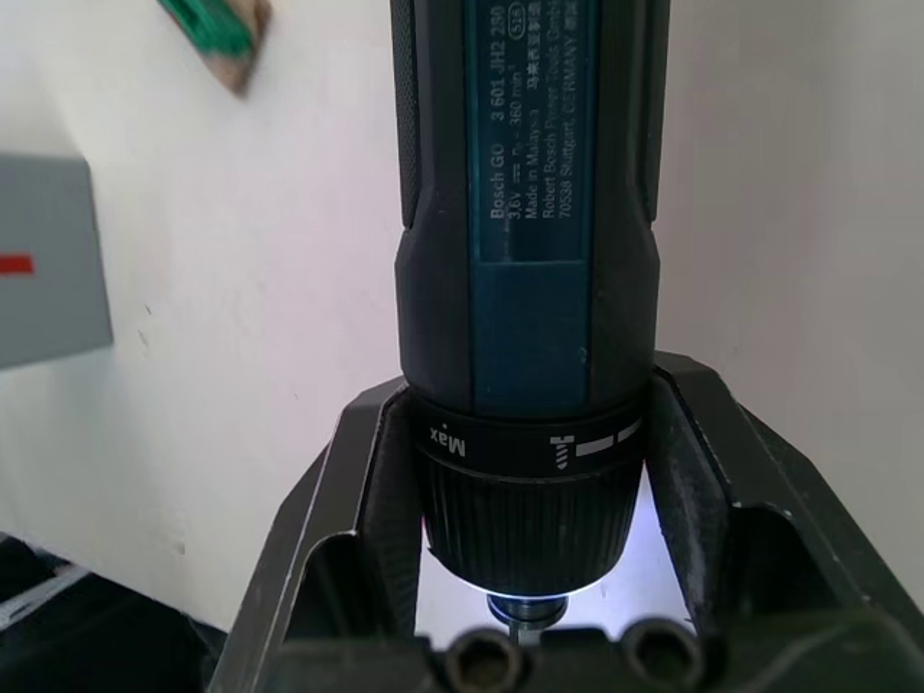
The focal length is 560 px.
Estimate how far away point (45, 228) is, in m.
0.195
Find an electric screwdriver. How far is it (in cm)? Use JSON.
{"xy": [530, 100], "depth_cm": 6.2}
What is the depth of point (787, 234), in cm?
9.6
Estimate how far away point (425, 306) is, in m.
0.074
